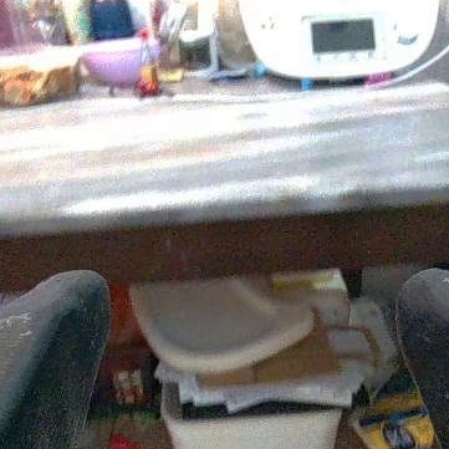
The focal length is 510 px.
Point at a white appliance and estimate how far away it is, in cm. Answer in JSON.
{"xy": [366, 24], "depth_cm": 71.8}
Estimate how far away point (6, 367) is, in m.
0.064
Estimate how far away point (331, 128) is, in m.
0.535
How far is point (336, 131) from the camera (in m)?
0.525
